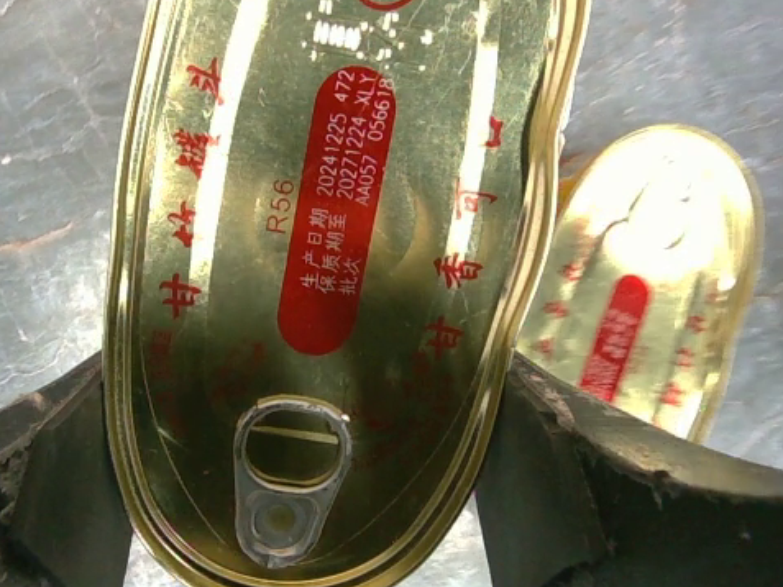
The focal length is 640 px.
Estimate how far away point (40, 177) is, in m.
0.215
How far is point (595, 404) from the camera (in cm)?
9.6
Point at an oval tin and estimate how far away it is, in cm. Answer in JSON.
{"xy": [324, 230], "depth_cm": 10.9}
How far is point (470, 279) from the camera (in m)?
0.110
